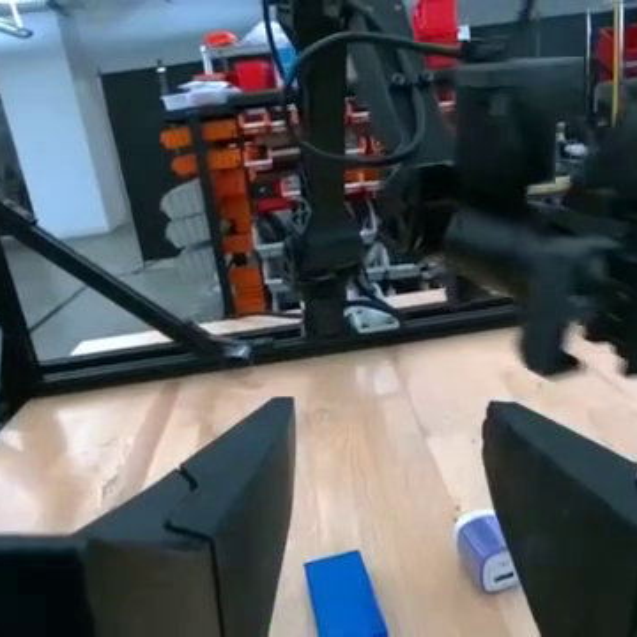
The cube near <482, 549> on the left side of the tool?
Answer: no
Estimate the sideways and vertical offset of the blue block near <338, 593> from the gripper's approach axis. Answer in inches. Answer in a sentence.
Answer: Shift 0.3 in to the left and 7.7 in down.
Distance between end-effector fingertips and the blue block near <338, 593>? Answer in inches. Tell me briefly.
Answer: My estimate: 9.6 in.
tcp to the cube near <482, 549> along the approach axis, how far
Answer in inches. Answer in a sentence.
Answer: It's 6.2 in.
